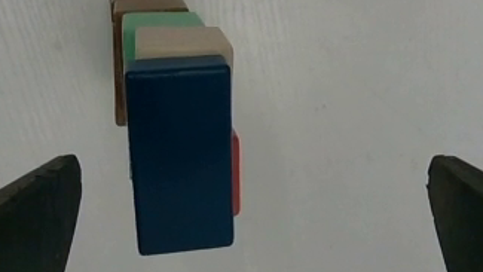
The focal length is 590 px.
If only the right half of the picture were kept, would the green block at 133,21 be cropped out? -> yes
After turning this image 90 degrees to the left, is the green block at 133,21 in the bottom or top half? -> bottom
